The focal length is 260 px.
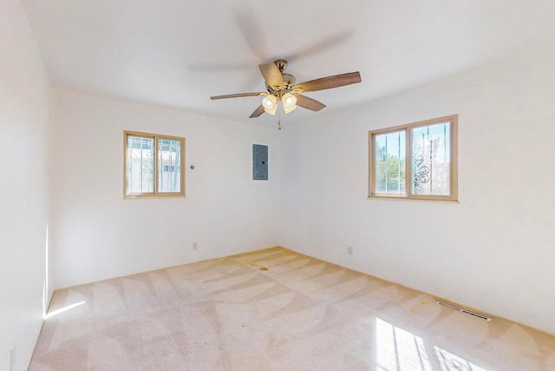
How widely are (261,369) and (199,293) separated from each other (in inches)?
57.6

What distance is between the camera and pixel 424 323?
2348 millimetres

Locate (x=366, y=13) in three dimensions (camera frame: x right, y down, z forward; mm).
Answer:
(616, -1190, 1773)

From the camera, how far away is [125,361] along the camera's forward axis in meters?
1.84

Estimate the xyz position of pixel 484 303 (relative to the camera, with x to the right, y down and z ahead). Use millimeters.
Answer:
(2074, 1183, 2566)

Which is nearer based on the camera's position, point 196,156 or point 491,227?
point 491,227

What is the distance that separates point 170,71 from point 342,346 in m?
2.98

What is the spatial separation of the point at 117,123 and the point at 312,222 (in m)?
3.33

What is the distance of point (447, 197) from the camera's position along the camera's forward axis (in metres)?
2.83

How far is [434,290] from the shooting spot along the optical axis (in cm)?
293

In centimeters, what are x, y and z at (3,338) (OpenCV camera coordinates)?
(-143, 79, 133)

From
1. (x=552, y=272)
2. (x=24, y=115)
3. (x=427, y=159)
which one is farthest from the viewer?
(x=427, y=159)

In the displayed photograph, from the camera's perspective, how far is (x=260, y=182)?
4965 mm

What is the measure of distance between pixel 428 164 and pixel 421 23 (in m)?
1.66

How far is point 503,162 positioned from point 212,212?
3.84 meters

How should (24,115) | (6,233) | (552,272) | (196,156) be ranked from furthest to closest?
(196,156), (552,272), (24,115), (6,233)

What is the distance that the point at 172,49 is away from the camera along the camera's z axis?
2.22m

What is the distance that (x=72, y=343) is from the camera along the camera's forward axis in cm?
206

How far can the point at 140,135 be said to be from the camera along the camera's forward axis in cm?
369

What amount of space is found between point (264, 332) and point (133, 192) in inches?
107

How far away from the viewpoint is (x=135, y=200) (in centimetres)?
364

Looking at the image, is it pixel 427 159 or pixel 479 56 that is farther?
pixel 427 159

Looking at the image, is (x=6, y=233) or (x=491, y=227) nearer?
(x=6, y=233)
